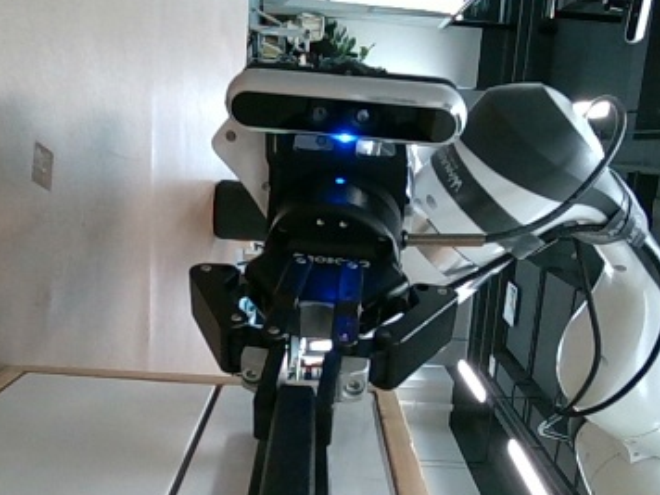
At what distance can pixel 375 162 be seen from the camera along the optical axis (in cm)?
33.4

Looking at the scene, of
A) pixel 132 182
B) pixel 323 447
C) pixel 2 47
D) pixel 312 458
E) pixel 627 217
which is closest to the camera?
pixel 312 458

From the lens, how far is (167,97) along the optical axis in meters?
0.761

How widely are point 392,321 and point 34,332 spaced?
22.2 centimetres

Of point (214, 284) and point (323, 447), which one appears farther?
point (214, 284)

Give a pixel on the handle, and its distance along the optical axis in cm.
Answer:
[290,462], 19.7 cm

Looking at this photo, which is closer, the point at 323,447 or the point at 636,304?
the point at 323,447

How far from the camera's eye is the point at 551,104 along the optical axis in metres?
0.454

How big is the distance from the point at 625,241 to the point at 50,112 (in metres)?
0.406

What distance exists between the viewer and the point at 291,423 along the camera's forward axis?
0.223 metres

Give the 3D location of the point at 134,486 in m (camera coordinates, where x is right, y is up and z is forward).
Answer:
(-0.072, -0.088, 0.255)

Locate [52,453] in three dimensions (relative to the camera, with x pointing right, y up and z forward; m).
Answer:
(-0.110, -0.082, 0.277)

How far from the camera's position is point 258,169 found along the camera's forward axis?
0.354 metres

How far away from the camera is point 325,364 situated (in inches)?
10.82

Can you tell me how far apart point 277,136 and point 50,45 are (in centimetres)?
18.7

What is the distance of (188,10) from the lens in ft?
2.826

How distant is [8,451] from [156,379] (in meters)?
0.106

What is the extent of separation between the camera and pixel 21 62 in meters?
0.390
